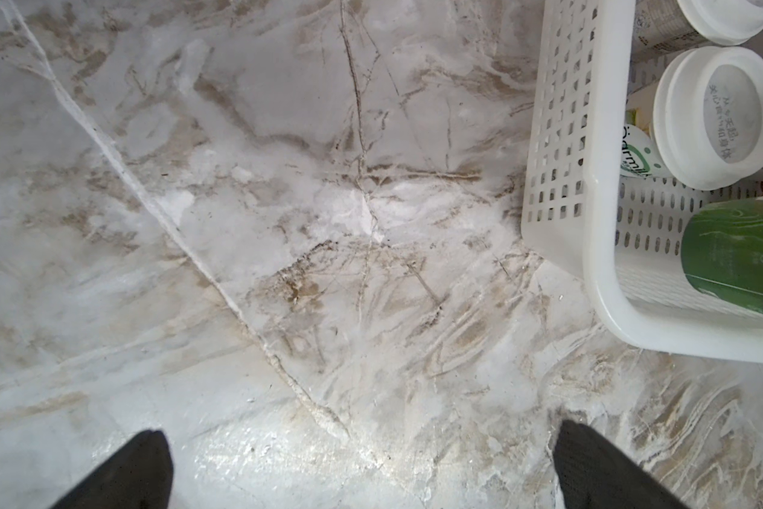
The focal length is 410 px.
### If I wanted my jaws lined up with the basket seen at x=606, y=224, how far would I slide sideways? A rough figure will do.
10 centimeters to the right.

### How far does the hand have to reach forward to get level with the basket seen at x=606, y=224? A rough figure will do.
8 centimeters.

